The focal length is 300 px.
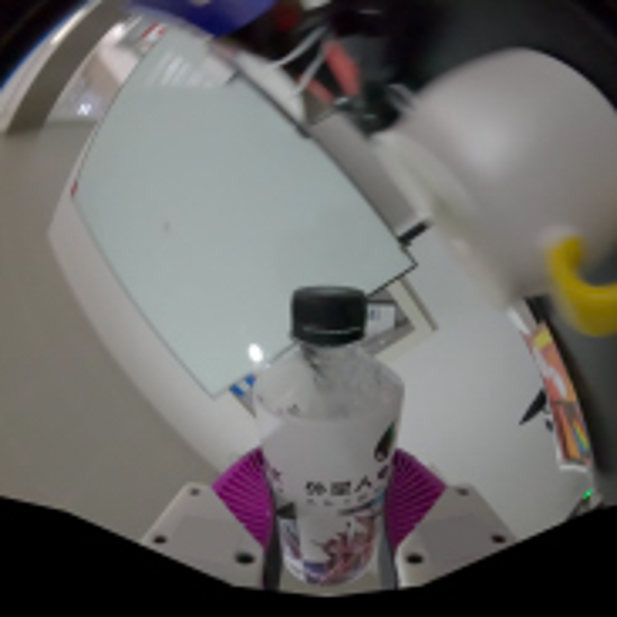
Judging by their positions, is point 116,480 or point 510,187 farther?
point 116,480

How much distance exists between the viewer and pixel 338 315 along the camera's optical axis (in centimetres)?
9.7

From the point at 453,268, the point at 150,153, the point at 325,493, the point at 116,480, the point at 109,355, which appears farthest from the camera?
the point at 109,355

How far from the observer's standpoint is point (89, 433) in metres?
1.285

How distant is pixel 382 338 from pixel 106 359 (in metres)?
1.756

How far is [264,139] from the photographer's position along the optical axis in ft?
2.114

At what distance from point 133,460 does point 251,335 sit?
4.547 ft

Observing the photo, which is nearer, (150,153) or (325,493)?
(325,493)

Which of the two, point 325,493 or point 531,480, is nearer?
point 325,493

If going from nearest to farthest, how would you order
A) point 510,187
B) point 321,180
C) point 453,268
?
point 510,187, point 321,180, point 453,268

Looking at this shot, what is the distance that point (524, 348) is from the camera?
3.467ft

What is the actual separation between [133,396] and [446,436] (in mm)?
1937

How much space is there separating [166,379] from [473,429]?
1.767 m

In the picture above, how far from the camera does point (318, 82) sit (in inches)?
9.54

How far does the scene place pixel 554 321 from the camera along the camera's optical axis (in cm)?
23.2

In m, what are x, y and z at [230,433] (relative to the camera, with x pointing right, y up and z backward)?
(-0.482, -0.746, -1.635)

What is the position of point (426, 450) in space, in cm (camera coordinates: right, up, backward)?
(62.1, -74.6, -134.5)

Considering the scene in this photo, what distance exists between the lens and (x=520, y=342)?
1055mm

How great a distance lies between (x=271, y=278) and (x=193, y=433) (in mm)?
1469

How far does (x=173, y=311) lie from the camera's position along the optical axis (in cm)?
97.3

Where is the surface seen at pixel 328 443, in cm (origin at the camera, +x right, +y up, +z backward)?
(0.6, -4.3, -8.8)

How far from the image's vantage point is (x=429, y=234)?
3.360ft

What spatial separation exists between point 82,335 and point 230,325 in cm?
146.4
